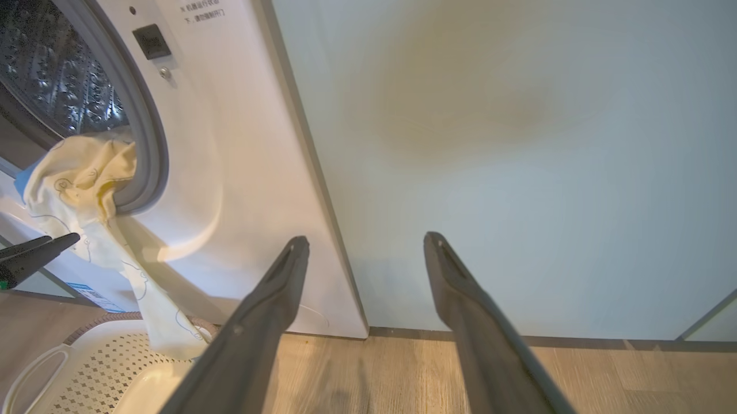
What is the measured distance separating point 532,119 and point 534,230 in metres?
0.112

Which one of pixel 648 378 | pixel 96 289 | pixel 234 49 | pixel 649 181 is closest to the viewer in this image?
pixel 234 49

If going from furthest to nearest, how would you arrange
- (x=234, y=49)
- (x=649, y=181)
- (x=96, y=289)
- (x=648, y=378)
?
(x=96, y=289) > (x=648, y=378) > (x=649, y=181) > (x=234, y=49)

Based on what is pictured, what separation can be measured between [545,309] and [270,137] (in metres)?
0.364

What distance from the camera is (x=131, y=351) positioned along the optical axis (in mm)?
476

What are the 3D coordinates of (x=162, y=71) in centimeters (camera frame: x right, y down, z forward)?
(-16.3, -10.9, 21.4)

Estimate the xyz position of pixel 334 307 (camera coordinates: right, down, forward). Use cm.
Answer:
(-5.0, 14.4, 40.7)

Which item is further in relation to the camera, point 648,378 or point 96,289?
point 96,289

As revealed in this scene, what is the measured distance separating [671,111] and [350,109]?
0.682 ft

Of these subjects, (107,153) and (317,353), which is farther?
(317,353)

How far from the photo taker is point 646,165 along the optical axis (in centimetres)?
19.7

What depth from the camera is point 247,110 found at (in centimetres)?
21.0

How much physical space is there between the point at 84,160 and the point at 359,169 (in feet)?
1.338

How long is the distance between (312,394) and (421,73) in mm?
485

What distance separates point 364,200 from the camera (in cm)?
25.7

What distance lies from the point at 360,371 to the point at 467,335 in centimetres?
45.6

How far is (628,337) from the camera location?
14.23 inches

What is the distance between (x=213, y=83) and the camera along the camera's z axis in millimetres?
198

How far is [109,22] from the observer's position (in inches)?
7.80

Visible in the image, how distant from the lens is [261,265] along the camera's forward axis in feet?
1.168

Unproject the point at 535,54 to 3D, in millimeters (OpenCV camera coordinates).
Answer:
(97, -90, 161)

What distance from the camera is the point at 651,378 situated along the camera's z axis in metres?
0.392
